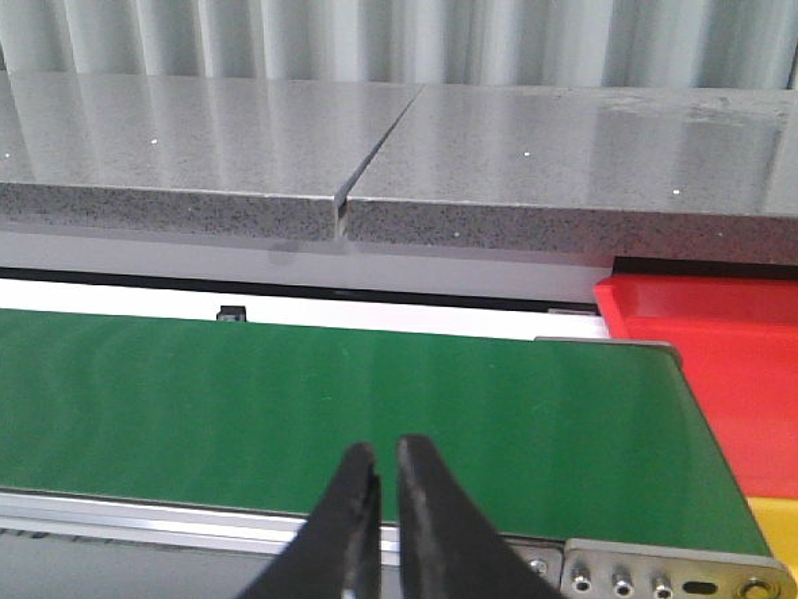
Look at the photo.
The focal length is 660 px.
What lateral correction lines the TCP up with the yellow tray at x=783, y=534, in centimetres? Looks like 18.8 centimeters to the right.
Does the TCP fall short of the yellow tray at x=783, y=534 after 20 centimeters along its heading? No.
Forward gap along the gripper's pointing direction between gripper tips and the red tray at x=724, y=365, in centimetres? Estimated 34.1 centimeters.
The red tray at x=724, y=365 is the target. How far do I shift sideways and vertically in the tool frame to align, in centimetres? It's 24.1 centimeters to the right and 13.6 centimeters down.
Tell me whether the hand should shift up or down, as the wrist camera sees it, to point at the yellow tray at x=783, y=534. Down from the camera's view.
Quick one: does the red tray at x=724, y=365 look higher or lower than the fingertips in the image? The red tray at x=724, y=365 is higher in the image.
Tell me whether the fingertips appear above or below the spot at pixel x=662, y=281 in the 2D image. The fingertips appear below the spot at pixel x=662, y=281 in the 2D image.
